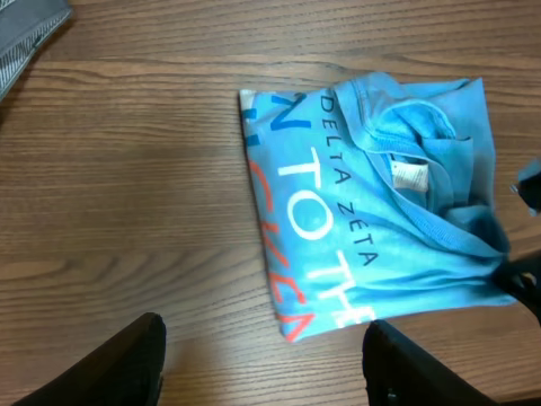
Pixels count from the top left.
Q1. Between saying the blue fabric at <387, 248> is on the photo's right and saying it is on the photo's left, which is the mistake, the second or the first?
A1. the second

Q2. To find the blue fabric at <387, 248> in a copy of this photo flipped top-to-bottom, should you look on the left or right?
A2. right

